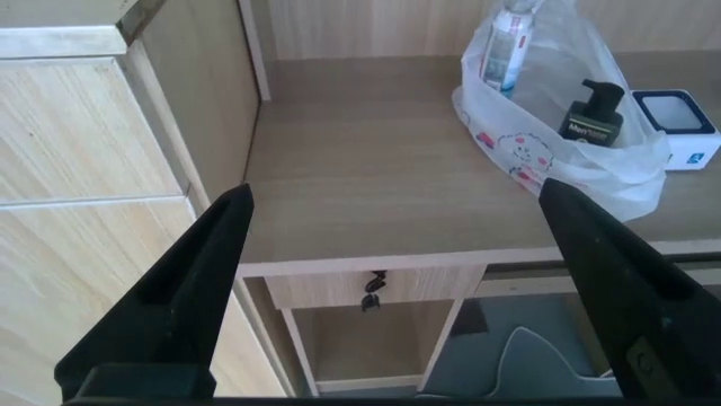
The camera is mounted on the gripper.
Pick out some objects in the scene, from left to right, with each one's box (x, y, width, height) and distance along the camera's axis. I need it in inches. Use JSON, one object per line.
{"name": "wooden drawer cabinet", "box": [266, 266, 220, 43], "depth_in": 19.8}
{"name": "white plastic bag", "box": [453, 0, 217, 221], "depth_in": 17.9}
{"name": "white spray bottle", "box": [480, 0, 64, 97], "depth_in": 19.0}
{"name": "black pump bottle", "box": [559, 79, 66, 68], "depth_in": 17.0}
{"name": "white box", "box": [632, 90, 89, 80], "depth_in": 19.0}

